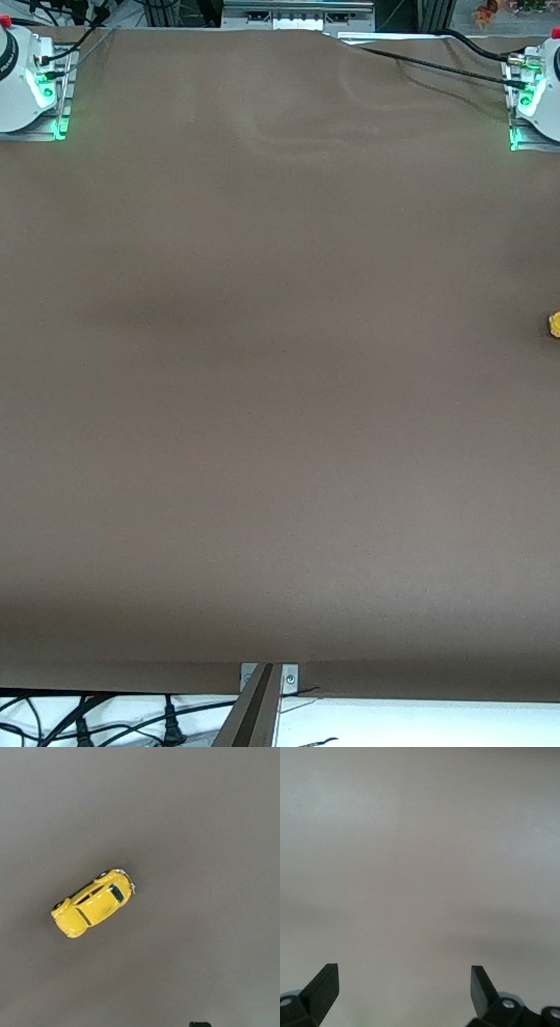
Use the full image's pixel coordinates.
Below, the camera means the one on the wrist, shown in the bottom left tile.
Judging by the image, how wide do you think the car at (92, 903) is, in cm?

4.6 cm

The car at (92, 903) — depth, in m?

0.501 m

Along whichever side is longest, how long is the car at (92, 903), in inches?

4.2 in

